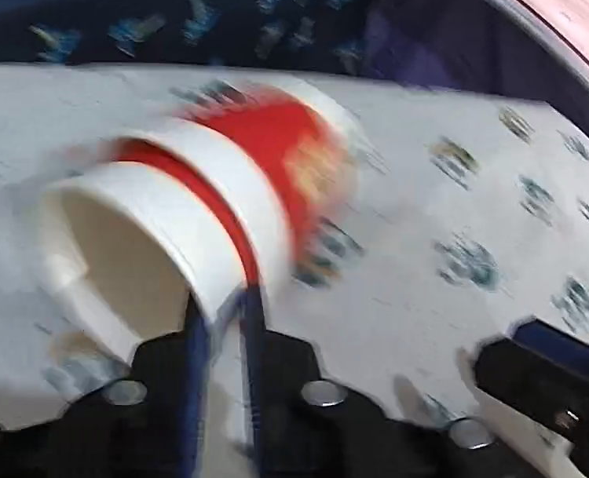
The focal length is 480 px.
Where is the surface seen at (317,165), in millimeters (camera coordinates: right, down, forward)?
(8, -24, 158)

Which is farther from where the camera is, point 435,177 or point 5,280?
point 435,177

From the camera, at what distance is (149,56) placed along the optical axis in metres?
0.411

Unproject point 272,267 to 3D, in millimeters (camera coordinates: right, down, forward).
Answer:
(-6, 8, 133)

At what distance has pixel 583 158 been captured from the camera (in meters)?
0.349

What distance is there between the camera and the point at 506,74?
596mm

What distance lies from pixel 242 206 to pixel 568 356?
0.125 metres

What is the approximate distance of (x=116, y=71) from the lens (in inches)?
8.60

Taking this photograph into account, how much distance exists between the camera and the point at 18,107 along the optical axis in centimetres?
18.7

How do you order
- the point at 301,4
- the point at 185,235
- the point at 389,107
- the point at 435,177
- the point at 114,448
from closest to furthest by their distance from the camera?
the point at 114,448 < the point at 185,235 < the point at 435,177 < the point at 389,107 < the point at 301,4

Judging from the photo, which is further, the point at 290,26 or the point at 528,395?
the point at 290,26

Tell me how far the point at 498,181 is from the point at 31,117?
0.849ft

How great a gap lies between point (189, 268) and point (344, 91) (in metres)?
0.193

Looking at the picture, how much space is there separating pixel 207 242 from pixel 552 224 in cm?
24.5

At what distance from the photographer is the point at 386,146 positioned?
255mm

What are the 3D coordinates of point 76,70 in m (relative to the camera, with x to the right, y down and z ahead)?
(-0.106, -0.082, 0.210)

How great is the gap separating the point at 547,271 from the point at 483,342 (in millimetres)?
77

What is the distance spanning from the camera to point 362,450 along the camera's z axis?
0.230 ft

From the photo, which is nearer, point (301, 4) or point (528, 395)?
point (528, 395)

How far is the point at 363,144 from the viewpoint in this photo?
0.817 ft

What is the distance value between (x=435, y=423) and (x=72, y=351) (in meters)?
0.139

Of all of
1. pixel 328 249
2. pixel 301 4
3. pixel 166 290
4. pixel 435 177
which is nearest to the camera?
pixel 166 290

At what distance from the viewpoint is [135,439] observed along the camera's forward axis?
0.239 ft
